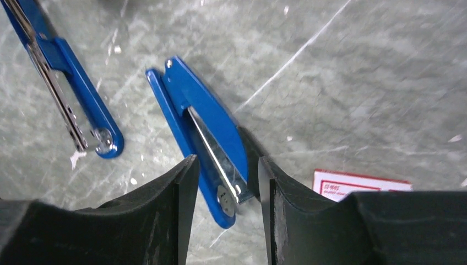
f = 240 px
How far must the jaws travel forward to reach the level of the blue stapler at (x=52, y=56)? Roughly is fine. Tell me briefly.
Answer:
Roughly 14 cm.
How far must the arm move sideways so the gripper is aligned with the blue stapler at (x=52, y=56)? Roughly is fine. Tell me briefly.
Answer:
For the blue stapler at (x=52, y=56): 19 cm left.
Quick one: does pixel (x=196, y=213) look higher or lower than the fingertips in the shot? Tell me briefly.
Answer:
In the shot, pixel (x=196, y=213) appears lower than the fingertips.
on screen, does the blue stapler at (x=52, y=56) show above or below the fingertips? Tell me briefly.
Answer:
The blue stapler at (x=52, y=56) appears above the fingertips in the photo.
